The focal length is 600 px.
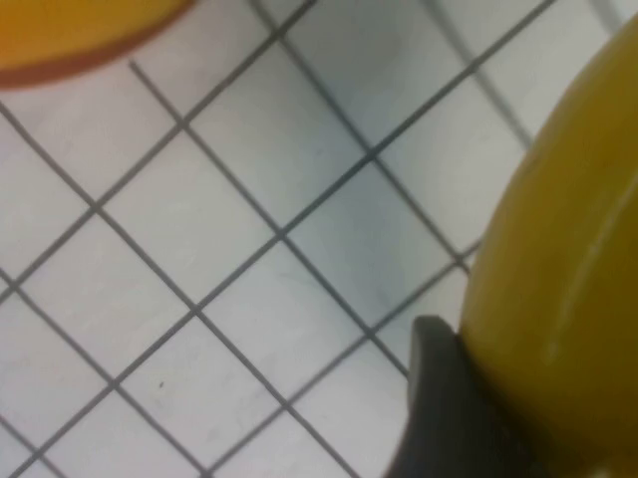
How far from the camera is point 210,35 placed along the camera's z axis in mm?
200

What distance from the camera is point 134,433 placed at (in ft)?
0.755

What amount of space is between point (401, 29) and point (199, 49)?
0.066 metres

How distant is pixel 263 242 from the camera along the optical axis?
216 mm

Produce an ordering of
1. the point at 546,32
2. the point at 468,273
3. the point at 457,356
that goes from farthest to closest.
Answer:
the point at 468,273 → the point at 546,32 → the point at 457,356

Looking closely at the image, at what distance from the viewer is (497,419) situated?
6.9 centimetres

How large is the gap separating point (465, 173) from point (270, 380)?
10.4 centimetres

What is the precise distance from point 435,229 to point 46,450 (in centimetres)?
16.8

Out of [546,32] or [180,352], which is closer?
[546,32]

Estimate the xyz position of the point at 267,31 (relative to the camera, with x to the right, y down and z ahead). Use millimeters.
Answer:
(-16, -73, 200)

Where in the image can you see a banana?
(567,288)

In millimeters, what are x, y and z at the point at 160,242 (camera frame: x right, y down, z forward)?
(-55, -3, 216)

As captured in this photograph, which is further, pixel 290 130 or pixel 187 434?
pixel 187 434

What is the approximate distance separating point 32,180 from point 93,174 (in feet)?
0.069

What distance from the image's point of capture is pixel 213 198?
213 mm

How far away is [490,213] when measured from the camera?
0.707 feet

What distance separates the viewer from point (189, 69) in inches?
7.97

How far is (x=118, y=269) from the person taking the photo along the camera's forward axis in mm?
218
